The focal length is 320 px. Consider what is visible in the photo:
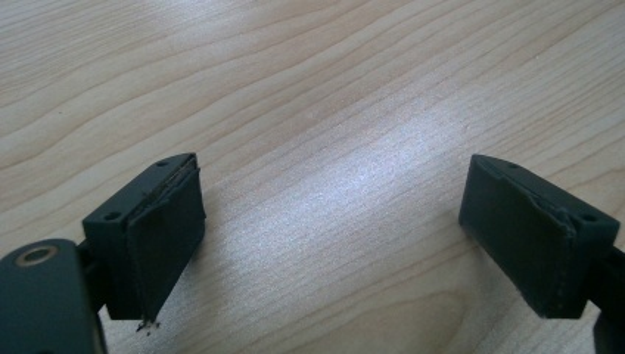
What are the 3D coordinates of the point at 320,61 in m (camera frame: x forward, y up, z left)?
(0.132, 0.048, -0.003)

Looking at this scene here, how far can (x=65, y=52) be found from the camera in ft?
0.43

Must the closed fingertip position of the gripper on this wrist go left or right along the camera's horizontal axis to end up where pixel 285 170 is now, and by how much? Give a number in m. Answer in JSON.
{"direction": "left", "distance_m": 0.020}

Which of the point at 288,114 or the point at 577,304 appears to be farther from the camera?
the point at 288,114

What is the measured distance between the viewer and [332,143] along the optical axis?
0.384 feet

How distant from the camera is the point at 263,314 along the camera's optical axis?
9.4cm

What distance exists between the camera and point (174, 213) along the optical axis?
7.8 centimetres

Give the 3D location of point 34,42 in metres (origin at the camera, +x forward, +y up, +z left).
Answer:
(0.133, 0.057, 0.117)

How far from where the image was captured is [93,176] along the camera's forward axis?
11.0 cm

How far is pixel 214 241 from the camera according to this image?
103mm

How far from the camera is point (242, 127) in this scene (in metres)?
0.12

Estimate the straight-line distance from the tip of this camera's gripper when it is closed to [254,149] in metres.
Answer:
0.03

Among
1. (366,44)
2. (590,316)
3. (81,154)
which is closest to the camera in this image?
(590,316)

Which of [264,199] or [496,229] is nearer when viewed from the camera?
[496,229]

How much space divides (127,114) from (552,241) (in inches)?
5.29

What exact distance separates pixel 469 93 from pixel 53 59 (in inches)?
6.66

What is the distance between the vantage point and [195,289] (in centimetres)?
9.7

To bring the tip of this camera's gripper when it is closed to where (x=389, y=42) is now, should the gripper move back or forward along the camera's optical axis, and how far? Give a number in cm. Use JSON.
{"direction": "forward", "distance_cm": 2.6}

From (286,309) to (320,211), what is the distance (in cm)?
3.2

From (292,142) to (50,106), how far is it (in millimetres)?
93

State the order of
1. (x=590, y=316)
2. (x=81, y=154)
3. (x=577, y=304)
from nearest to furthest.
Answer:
(x=577, y=304) → (x=590, y=316) → (x=81, y=154)

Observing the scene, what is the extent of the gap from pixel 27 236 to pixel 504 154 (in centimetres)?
16.5

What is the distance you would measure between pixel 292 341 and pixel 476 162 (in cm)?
7.1

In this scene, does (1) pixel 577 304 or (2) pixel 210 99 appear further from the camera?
(2) pixel 210 99

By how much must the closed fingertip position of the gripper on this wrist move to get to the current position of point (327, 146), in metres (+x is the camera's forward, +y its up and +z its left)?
(0.005, 0.013, 0.004)

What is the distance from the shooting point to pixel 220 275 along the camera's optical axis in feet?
0.32

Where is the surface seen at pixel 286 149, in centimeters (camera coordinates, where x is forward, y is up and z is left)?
(11.6, 1.0, 0.9)
